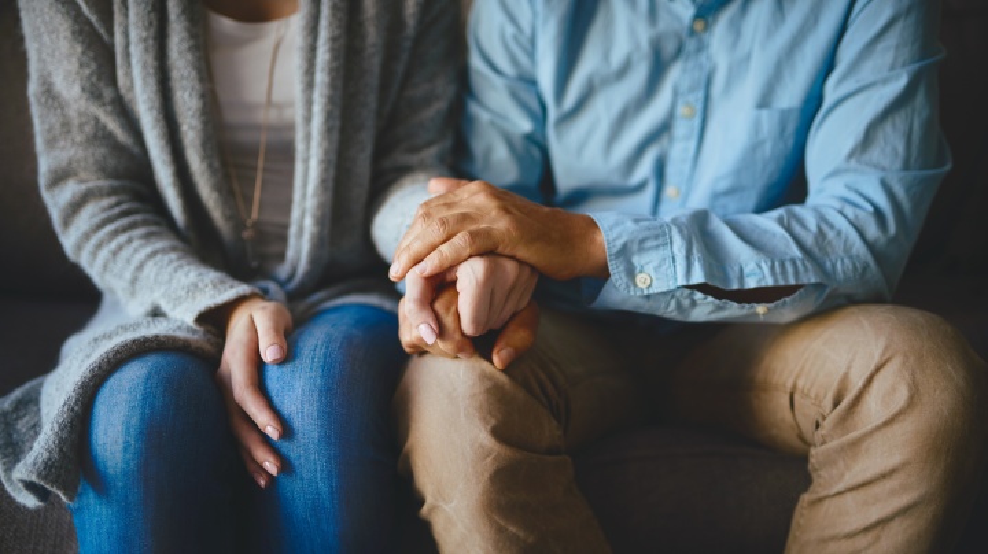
Prompt: What is the depth value of the button placket?
Response: 891 mm

Prompt: Distance between pixel 0,76 and the button placket at pixel 688,110 please
Response: 736 mm

Prompt: Estimate depth: the thin gold necklace.
Response: 943 mm

Prompt: Camera distance of the shirt cuff at pixel 637,253?
Response: 781 mm

Prompt: depth from camera for the white undershirt
Response: 935 mm

Prompt: What is the distance between the camera and pixel 386,135?
Response: 971 mm

Prompt: Give me the depth of pixel 91,254.
Response: 868 mm

